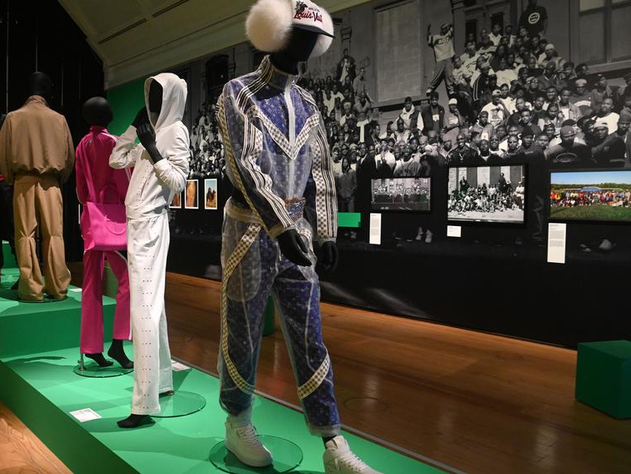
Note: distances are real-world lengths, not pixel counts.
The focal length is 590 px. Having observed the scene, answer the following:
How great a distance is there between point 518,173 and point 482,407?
9.81ft

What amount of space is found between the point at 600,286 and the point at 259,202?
4678 mm

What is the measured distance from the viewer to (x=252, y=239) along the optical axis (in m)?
2.30

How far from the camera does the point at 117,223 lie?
148 inches

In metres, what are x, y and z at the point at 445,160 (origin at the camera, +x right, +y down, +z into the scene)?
(1.56, -0.91, 7.06)

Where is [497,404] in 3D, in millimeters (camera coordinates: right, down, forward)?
(1329, 1223, 4318)

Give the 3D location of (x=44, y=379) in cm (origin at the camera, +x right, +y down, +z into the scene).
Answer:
(-178, 94, 382)

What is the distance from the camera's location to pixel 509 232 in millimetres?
6436

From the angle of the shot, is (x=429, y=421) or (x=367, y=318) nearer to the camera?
(x=429, y=421)

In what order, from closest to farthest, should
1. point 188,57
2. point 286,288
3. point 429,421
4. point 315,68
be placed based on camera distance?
point 286,288, point 429,421, point 315,68, point 188,57

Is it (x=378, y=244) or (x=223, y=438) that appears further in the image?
(x=378, y=244)

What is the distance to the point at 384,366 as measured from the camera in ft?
17.2

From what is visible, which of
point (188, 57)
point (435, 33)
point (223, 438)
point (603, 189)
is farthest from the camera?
point (188, 57)

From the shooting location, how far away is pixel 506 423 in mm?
3943

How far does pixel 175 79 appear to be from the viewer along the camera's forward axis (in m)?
3.20

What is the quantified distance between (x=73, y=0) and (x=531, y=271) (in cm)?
1103

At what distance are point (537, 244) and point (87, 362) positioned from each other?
14.8 feet

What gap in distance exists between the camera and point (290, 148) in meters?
2.34

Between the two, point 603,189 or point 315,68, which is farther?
point 315,68

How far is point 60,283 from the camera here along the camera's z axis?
520 cm

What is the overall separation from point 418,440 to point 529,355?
2.59 m

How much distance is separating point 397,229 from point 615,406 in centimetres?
391

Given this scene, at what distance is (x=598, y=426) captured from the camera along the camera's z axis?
155 inches
